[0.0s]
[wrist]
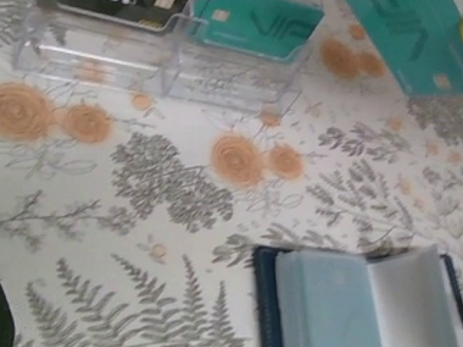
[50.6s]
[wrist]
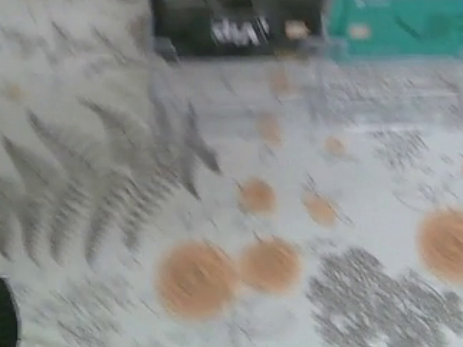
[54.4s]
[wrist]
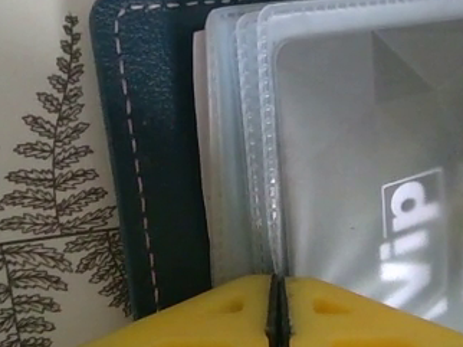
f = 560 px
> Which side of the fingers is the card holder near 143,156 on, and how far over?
0.8 inches to the left
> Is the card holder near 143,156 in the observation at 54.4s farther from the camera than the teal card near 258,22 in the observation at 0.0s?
no
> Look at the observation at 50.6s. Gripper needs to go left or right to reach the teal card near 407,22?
right
